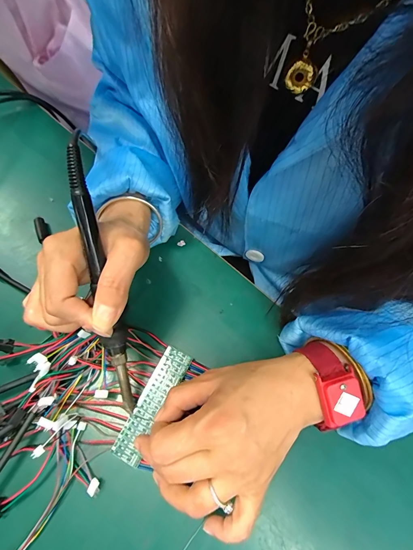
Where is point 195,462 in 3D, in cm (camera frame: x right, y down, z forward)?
(-0.7, 12.3, 19.5)

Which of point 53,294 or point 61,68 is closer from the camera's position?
point 53,294

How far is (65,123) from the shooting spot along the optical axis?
1.653ft

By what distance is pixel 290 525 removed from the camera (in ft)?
0.734

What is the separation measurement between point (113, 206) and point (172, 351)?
14.3 centimetres

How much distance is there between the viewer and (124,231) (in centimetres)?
22.3

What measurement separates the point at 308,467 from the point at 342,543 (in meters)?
0.051

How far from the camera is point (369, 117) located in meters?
0.156

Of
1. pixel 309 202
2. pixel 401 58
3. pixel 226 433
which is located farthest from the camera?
pixel 309 202

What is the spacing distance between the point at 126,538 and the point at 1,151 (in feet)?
1.557

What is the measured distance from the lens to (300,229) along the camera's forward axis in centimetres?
24.0

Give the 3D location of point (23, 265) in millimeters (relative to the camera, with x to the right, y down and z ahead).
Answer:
(-200, -10, 326)

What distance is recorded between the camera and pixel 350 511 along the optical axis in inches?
8.95

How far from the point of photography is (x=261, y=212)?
23.9cm

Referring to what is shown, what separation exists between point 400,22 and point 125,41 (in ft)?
0.659

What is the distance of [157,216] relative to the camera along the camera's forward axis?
0.293 meters

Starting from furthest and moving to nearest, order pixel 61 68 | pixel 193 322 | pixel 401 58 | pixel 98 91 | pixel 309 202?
pixel 61 68
pixel 98 91
pixel 193 322
pixel 309 202
pixel 401 58

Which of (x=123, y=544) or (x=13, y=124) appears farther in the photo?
(x=13, y=124)

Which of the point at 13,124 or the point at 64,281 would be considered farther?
the point at 13,124

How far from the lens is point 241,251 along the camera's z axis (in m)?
0.331

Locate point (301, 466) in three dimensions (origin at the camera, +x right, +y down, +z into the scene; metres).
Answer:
(0.076, 0.153, 0.239)

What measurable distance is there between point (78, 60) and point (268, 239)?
0.404 meters

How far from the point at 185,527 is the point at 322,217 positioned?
0.250 meters
